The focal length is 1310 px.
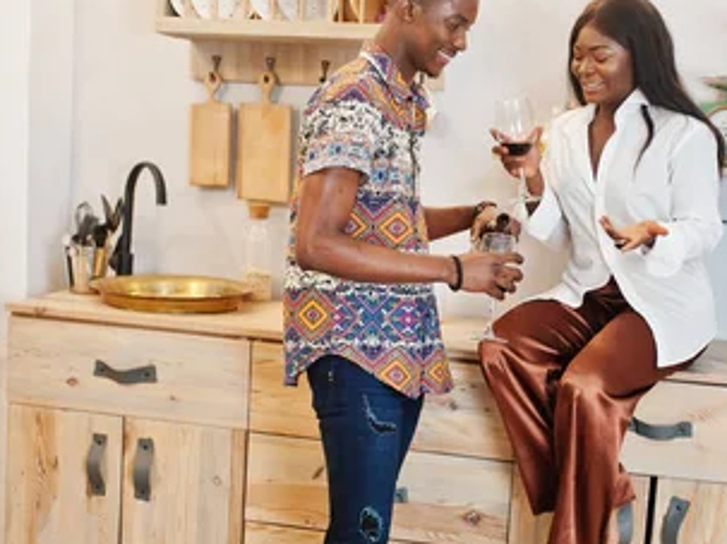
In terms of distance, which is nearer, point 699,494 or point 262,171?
point 699,494

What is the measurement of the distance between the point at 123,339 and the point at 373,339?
869 mm

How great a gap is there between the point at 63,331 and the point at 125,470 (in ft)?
1.18

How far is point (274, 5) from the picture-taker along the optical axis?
326 cm

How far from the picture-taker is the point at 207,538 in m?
3.08

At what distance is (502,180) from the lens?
3367 mm

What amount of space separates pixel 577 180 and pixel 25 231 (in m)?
1.45

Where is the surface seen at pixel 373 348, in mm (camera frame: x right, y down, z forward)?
(18, 144, 2461)

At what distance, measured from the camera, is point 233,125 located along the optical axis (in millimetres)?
3525

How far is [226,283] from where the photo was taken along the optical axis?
3396 mm

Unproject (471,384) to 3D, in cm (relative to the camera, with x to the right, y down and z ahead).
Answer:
(24, 25, 289)

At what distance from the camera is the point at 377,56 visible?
2.46 meters

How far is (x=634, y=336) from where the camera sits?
275cm

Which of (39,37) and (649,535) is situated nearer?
(649,535)

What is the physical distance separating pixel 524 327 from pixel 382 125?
0.70 m

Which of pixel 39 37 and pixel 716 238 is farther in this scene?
pixel 39 37

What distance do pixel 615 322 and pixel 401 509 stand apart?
64 centimetres

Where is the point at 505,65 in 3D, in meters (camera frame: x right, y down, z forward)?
(0.36, -0.52, 3.34)

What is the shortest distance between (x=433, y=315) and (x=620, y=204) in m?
0.54

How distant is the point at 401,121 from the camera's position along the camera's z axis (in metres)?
2.48

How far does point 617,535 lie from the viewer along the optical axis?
2751 mm
